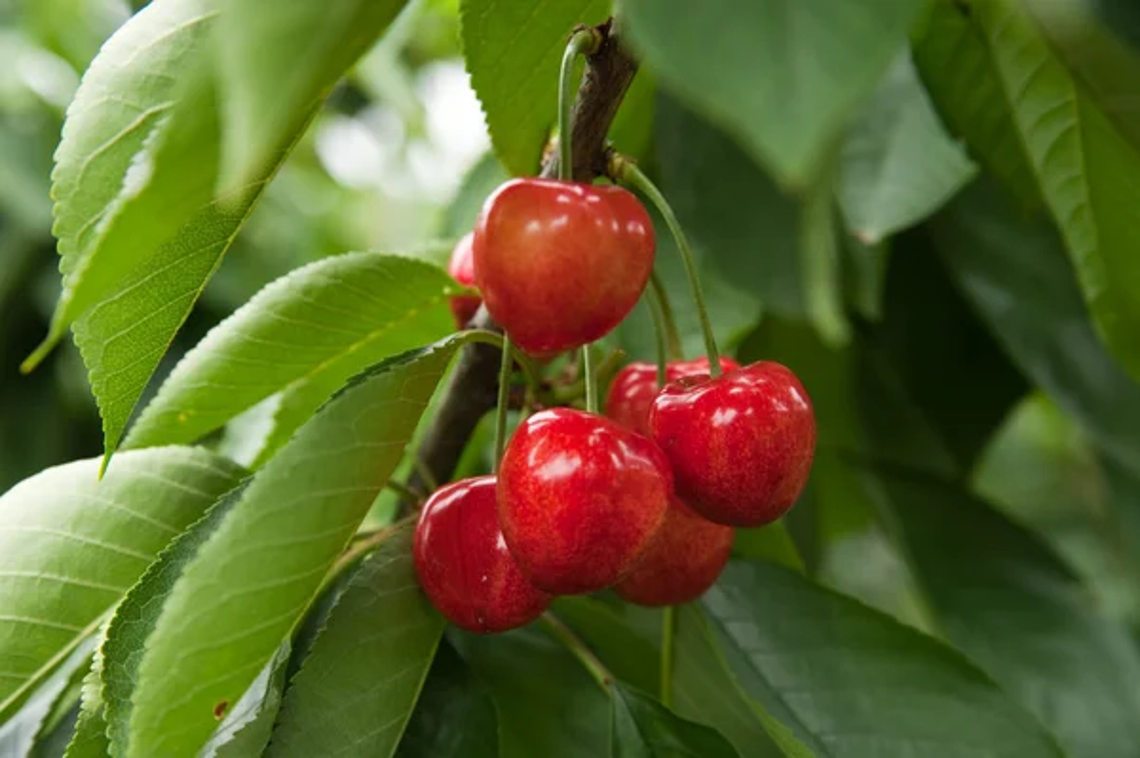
**Let me know whether the red cherry seen at (580,500) exceeds 1 centimetre in width.**
yes

**For the log: distance between the cluster of cherry seen at (616,460) and the brown branch seen at (487,358)?**
around 5.2 centimetres

**How wide is the cluster of cherry seen at (616,460), so I know how far to open the claw?**
around 5.4 centimetres

**distance camera the cherry stem seen at (683,246)**
around 27.8 centimetres

**How long would a straight line from the cherry stem seen at (683,246) to the green leaf seen at (301,344) be?**
around 5.9 centimetres

